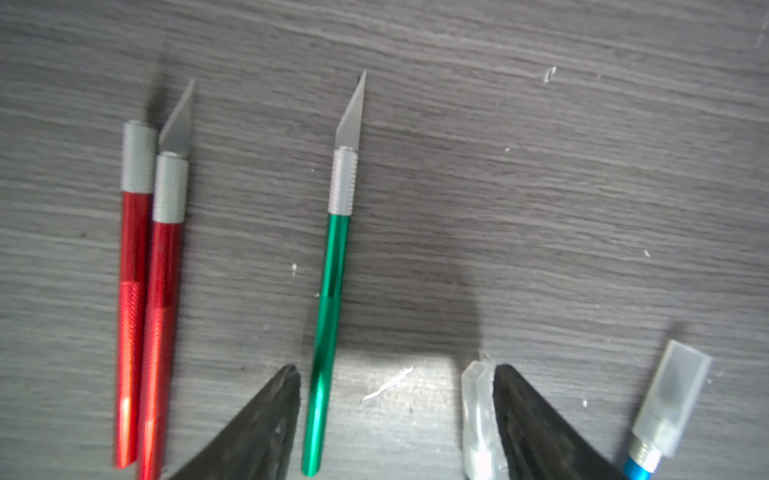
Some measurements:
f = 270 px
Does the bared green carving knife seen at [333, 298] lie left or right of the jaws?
left

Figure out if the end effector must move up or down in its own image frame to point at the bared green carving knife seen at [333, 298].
up

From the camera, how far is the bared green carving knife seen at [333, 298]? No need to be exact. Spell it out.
ten centimetres

